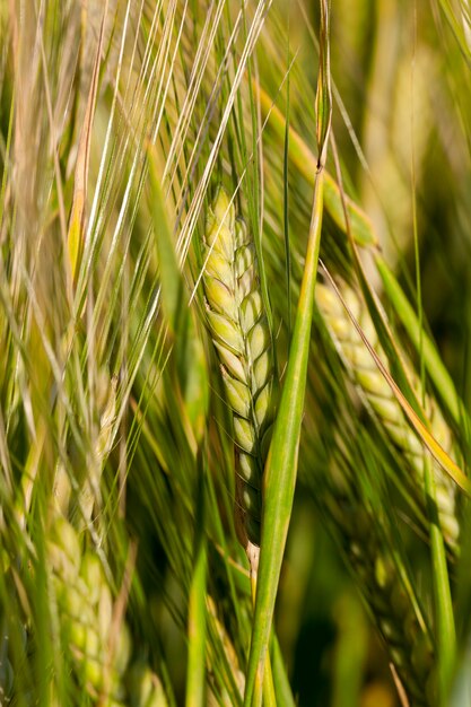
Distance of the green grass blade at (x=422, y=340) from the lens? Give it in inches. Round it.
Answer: Approximately 12 in.
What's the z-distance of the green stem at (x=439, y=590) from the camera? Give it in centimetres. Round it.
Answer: I'd estimate 27 cm.
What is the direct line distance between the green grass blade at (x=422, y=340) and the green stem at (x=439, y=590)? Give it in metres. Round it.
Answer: Estimated: 0.06 m.
